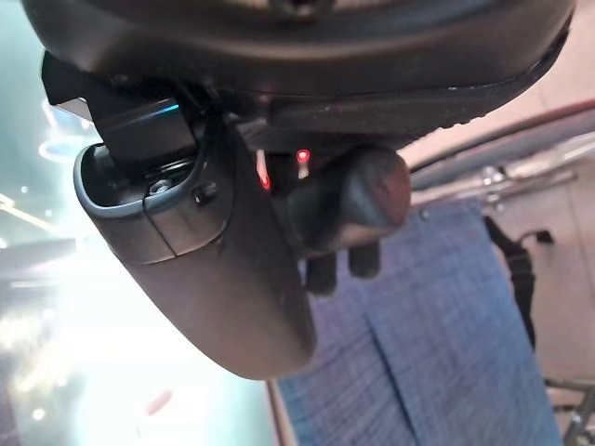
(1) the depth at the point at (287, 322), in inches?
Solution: Approximately 3.3 in.
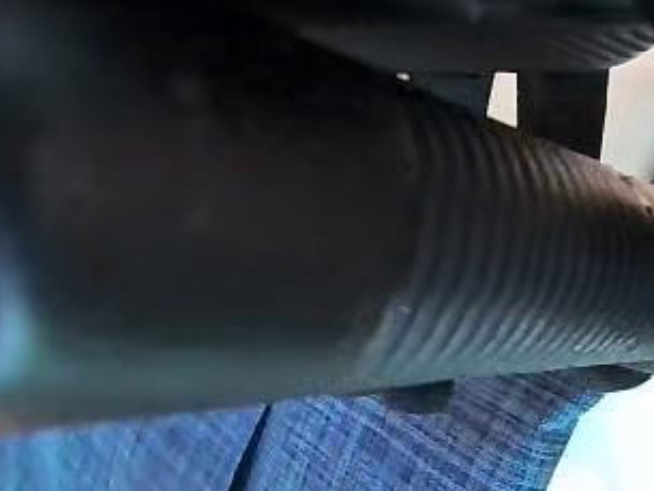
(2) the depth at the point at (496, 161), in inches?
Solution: Approximately 2.6 in.
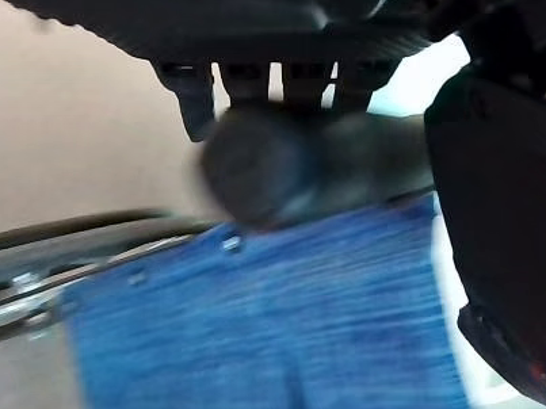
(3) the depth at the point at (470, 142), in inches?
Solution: Approximately 2.6 in.
